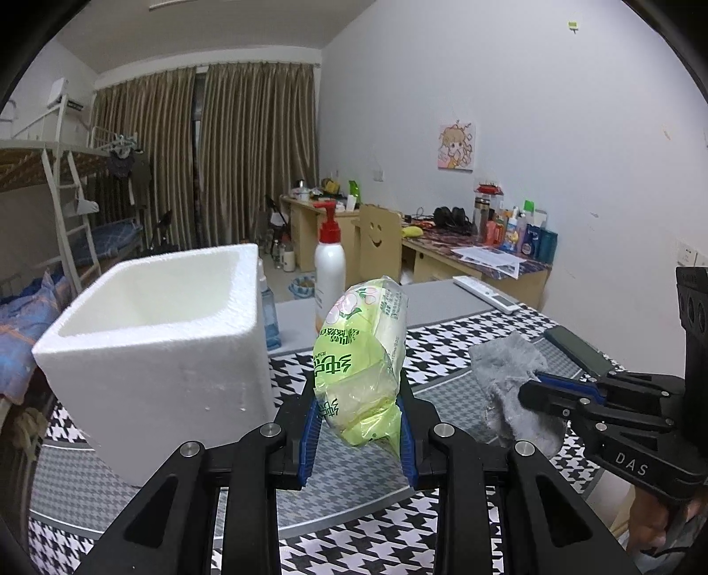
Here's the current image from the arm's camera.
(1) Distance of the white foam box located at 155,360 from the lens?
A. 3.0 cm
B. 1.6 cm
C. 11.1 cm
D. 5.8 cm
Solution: C. 11.1 cm
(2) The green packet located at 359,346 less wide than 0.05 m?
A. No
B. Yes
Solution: B. Yes
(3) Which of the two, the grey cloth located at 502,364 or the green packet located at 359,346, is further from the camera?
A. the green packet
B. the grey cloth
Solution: B. the grey cloth
